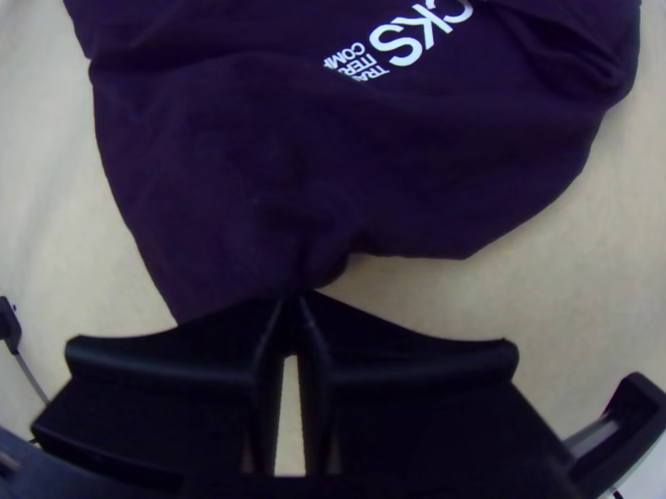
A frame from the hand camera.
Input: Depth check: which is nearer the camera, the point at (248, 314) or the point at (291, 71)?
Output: That would be the point at (248, 314).
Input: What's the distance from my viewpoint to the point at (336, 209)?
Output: The camera is 121 millimetres from the point at (336, 209).
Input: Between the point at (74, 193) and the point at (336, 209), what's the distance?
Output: I'd say 180 millimetres.
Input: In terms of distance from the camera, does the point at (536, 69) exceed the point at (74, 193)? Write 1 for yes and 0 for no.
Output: 0
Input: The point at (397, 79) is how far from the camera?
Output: 127 millimetres.
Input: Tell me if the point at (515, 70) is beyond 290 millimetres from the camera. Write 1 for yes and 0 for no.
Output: 0
